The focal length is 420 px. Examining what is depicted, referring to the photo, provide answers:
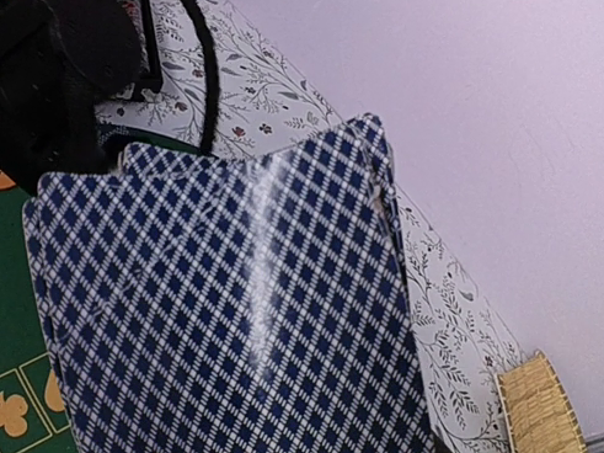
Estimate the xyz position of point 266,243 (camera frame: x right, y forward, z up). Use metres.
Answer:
(-0.006, 0.068, -0.003)

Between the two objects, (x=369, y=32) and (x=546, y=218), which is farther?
(x=369, y=32)

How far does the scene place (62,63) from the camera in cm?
14.8

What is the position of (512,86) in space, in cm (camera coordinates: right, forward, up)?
(24.4, 42.0, 15.5)

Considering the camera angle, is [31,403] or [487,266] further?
[487,266]

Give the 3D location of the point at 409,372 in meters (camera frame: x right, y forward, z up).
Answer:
(0.019, 0.069, -0.026)

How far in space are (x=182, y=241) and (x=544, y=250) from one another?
50.8 centimetres

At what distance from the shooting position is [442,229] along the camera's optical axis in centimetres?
55.1

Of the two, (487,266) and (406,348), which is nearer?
(406,348)

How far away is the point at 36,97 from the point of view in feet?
0.525

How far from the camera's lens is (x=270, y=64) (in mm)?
590

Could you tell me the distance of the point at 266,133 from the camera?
1.643 ft

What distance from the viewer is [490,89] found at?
43.9 centimetres

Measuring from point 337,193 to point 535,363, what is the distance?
0.536m

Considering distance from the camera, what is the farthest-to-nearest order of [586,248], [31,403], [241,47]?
[241,47]
[586,248]
[31,403]

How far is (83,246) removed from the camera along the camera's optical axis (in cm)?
5.9

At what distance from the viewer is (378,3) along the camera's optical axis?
1.596 ft

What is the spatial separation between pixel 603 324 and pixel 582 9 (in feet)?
1.219

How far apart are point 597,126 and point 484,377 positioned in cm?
31.6

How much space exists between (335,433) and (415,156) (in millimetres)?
512

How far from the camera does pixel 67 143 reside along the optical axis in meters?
0.202

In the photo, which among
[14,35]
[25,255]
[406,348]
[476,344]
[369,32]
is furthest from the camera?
[369,32]

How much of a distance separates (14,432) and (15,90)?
224 millimetres
